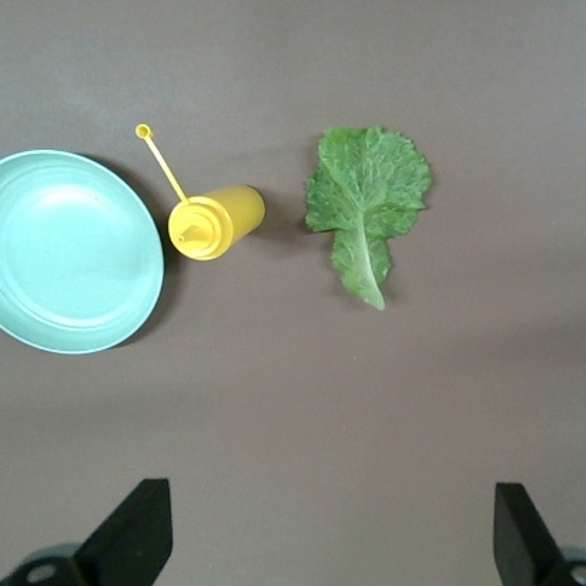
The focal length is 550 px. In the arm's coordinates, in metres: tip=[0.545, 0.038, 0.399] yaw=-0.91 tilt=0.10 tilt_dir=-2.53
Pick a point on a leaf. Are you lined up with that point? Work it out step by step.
Leaf: at (368, 184)
Going straight down, the gripper lands at: (361, 273)
Offset right in the image ~ 0.008 m
Offset up in the image ~ 0.082 m
Image right, in the arm's axes = (cos(yaw), sin(yaw)) = (cos(-0.91), sin(-0.91)) = (0.614, -0.790)
Image up, in the arm's axes = (-sin(yaw), cos(yaw)) = (0.790, 0.614)
Move = offset right * image right + offset up * image up = 0.008 * (0.614, -0.790) + 0.082 * (0.790, 0.614) = (0.070, 0.044) m
New position = tip + move = (0.545, 0.038) + (0.070, 0.044) = (0.615, 0.082) m
Length of the move = sqrt(0.070**2 + 0.044**2) = 0.083 m
Lined up (within 0.02 m)? 0.083 >= 0.02, so no
